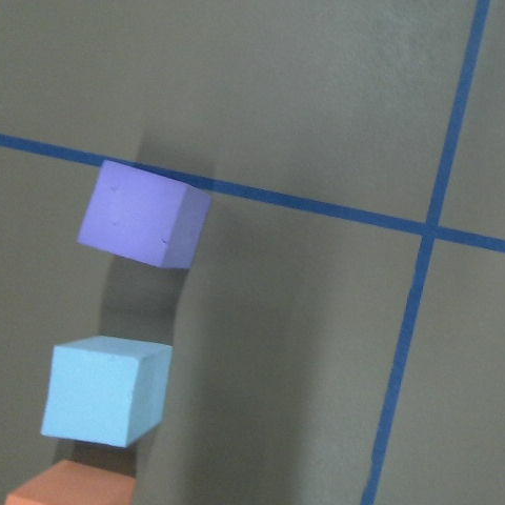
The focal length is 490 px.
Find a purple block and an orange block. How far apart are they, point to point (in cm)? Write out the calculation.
Purple block: at (144, 216), depth ≈ 30.9 cm
Orange block: at (69, 483), depth ≈ 33.0 cm
Gap across the image ≈ 19.1 cm
Depth gap = 33.0 − 30.9 = 2.1 cm
Straight-line distance = √(gap across the image² + depth gap²) = √(19.1² + 2.1²) = 19.2 cm
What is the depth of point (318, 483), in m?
0.361
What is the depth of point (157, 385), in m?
0.345
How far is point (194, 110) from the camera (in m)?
0.378
